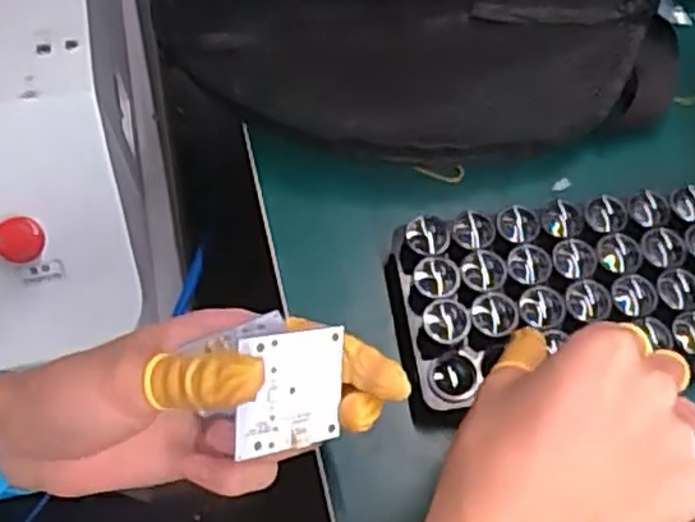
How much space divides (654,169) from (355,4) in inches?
8.00

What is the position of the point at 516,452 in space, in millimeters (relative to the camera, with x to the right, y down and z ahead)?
(59, 66, 274)

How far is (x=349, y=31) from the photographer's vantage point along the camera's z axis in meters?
0.47

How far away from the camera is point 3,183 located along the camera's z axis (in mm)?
507

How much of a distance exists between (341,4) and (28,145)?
0.695ft

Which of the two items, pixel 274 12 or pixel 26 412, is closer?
pixel 26 412

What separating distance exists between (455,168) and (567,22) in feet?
0.36

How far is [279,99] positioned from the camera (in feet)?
1.47

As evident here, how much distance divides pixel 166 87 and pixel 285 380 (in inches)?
26.03

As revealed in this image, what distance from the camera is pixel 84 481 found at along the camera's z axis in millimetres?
325

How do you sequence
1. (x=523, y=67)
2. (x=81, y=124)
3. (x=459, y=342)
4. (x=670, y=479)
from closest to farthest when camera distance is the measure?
(x=670, y=479) → (x=459, y=342) → (x=523, y=67) → (x=81, y=124)

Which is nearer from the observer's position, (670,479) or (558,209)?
(670,479)

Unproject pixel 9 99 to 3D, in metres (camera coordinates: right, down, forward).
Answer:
(-0.207, -0.099, 0.498)

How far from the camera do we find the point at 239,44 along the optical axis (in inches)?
18.89

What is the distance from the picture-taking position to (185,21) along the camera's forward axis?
0.48 m

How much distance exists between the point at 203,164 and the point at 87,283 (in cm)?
42.1

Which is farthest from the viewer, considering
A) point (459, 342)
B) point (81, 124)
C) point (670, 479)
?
point (81, 124)

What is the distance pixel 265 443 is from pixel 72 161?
0.29 m

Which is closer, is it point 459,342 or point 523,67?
point 459,342

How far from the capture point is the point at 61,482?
12.77 inches

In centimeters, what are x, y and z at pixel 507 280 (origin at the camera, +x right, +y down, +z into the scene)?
(7.9, 1.0, 39.1)

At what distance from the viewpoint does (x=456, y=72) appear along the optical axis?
1.485 feet

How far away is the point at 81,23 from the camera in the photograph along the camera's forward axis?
0.53m
